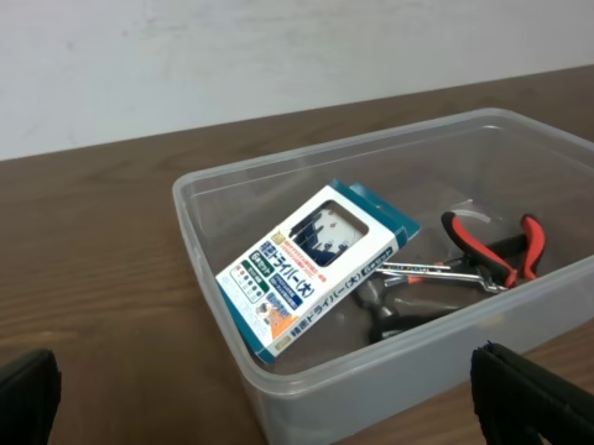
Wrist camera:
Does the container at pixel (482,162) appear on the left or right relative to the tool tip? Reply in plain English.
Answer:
Compared with the jaws, the container at pixel (482,162) is off to the right.
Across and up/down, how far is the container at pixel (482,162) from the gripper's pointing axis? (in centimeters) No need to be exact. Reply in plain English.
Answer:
Aligning the claw with the container at pixel (482,162) in the end effector's frame takes 20 centimeters right and 5 centimeters down.
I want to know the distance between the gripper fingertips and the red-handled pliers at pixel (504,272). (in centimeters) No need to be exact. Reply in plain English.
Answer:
Measured at the fingertips, my distance to the red-handled pliers at pixel (504,272) is 27 centimeters.
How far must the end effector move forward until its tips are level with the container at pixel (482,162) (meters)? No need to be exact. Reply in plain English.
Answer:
Counting only the direction the gripper points, the container at pixel (482,162) is ahead of the jaw tips by 0.31 meters.
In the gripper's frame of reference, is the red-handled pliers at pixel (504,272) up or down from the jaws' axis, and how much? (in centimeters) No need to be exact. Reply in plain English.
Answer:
The up/down offset of the red-handled pliers at pixel (504,272) from the tool axis, in the gripper's frame, is 10 centimeters down.
